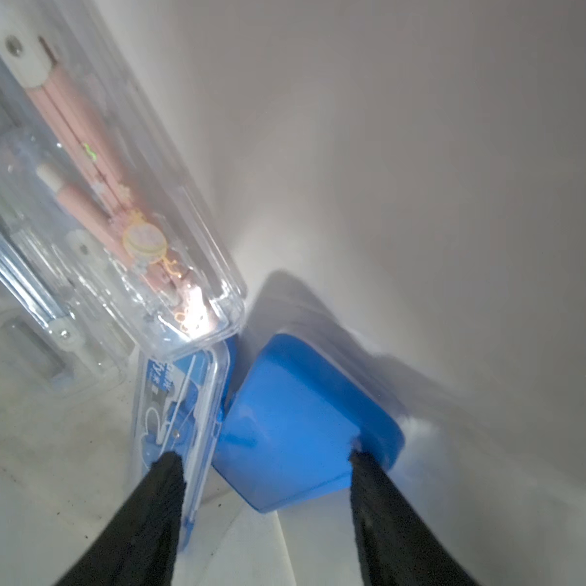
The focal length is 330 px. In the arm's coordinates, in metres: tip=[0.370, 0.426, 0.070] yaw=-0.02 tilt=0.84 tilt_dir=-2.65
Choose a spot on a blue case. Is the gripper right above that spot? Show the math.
Blue case: pixel (289, 420)
Where the gripper would land: (310, 426)
Error right in the picture: about -0.007 m
Error up in the picture: about -0.004 m
Picture right, in the arm's axes = (cos(yaw), sin(yaw)) = (cos(-0.02), sin(-0.02)) = (1.000, -0.020)
Picture up, in the arm's axes = (-sin(yaw), cos(yaw)) = (0.020, 1.000)
Move = error right * picture right + error up * picture up = -0.007 * (1.000, -0.020) + (-0.004) * (0.020, 1.000) = (-0.007, -0.004) m
New position = tip + move = (0.370, 0.426) + (-0.007, -0.004) = (0.363, 0.422) m
Distance to move = sqrt((-0.007)^2 + (-0.004)^2) = 0.008 m
Lined up (within 0.02 m)? 0.008 < 0.02, so yes
